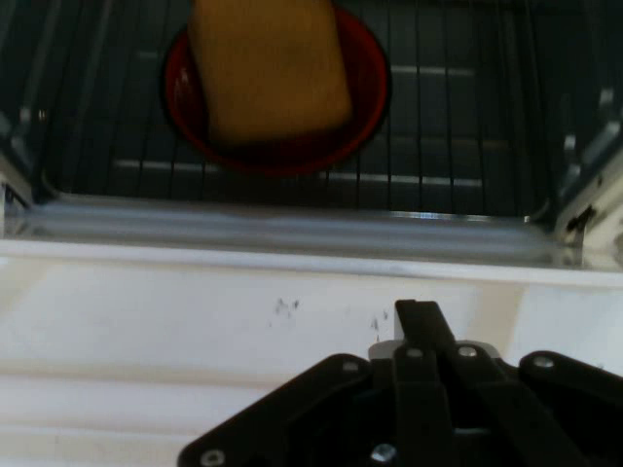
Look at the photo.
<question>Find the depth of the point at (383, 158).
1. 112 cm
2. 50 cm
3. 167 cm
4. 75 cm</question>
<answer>2</answer>
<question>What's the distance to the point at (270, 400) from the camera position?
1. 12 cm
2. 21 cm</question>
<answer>1</answer>
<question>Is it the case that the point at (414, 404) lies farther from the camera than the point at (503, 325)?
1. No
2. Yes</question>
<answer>1</answer>
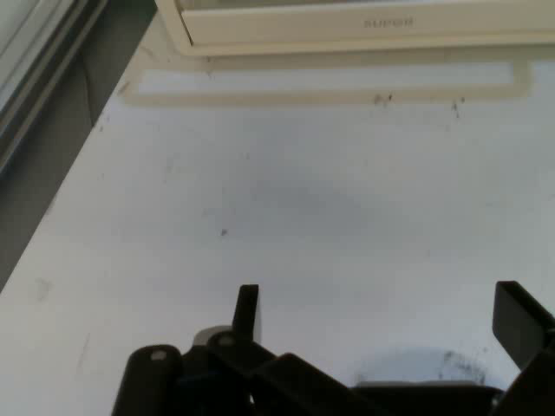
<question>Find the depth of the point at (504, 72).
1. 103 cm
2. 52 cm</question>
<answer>2</answer>
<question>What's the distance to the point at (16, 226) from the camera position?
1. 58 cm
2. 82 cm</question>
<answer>1</answer>
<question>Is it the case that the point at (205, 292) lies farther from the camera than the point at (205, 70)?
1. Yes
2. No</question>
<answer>2</answer>
